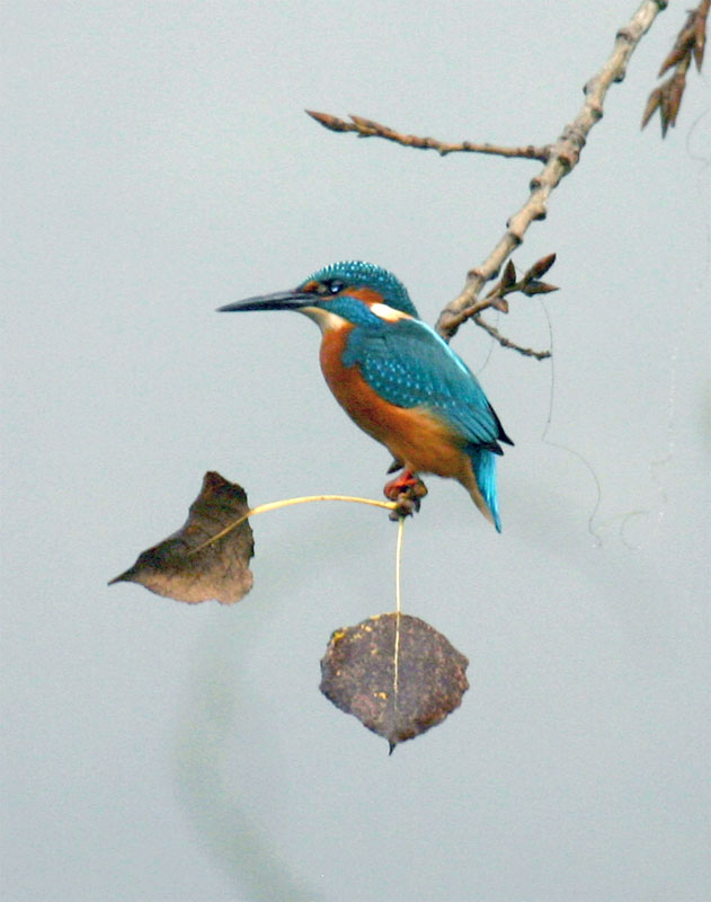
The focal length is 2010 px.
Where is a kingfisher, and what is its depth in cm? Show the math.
Position in the image: (399, 378)
Endpoints: (311, 276), (500, 529)
Size in the image = √((500 - 311)² + (529 - 276)²) = 316 px
Physical size ≈ 12.4 cm
Distance from the camera = focal length · physical size / size in the image = 2010 · 12.4 / 316 = 78.9 cm
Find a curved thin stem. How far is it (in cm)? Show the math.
Position in the image: (287, 504)
Endpoints: (190, 551), (393, 502)
Size in the image = √((393 - 190)² + (551 - 502)²) = 209 px
Physical size ≈ 7.3 cm
Distance from the camera = focal length · physical size / size in the image = 2010 · 7.3 / 209 = 70.2 cm
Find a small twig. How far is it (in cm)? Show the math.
Position in the image: (425, 143)
Endpoints: (308, 112), (547, 159)
Size in the image = √((547 - 308)² + (159 - 112)²) = 244 px
Physical size ≈ 9.4 cm
Distance from the camera = focal length · physical size / size in the image = 2010 · 9.4 / 244 = 77.4 cm
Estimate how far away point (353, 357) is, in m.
0.793
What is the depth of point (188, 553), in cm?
68.7
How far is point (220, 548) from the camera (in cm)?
69.4
